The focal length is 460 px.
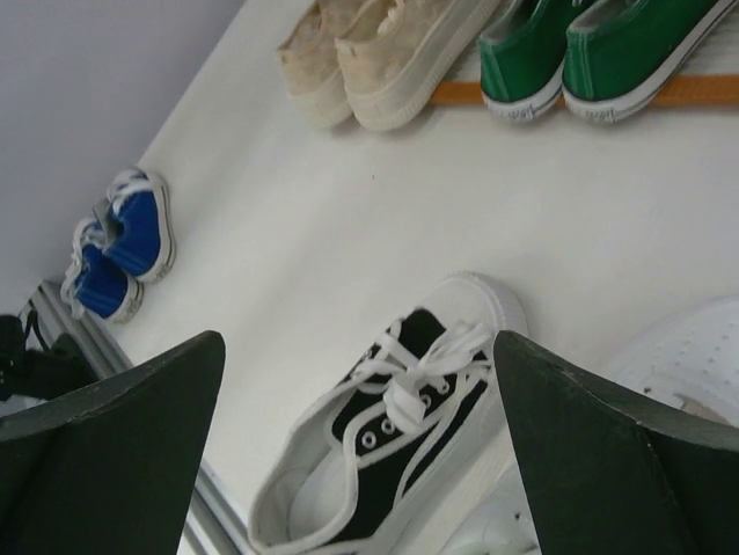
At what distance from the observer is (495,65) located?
339mm

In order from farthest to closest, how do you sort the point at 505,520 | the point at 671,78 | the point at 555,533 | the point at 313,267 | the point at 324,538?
the point at 313,267, the point at 671,78, the point at 324,538, the point at 505,520, the point at 555,533

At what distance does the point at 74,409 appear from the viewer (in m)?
0.082

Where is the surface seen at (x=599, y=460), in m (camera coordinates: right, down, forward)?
(0.043, 0.034, 0.083)

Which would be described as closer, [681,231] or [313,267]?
[681,231]

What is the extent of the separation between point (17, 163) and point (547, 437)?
0.935m

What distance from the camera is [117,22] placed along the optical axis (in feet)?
2.562

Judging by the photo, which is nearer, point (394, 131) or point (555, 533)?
point (555, 533)

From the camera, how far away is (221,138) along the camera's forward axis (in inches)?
27.16

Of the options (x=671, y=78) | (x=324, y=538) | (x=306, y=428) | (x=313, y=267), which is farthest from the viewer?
(x=313, y=267)

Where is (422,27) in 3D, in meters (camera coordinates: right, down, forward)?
(0.048, -0.230, 0.415)

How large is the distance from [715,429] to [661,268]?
0.878 feet

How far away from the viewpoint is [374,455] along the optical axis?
27.5 cm

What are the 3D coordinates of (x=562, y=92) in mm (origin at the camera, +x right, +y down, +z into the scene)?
(155, -149, 363)

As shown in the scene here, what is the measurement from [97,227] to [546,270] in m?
0.638

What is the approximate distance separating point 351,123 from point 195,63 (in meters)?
0.531

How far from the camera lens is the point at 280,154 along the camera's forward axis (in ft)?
1.932

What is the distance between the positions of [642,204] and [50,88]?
34.79 inches

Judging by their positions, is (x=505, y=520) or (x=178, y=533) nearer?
(x=178, y=533)

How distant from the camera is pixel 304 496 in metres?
0.320

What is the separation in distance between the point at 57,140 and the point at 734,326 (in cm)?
95.0

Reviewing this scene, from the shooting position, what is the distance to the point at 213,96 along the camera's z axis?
767 millimetres

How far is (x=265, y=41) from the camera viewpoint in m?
0.746
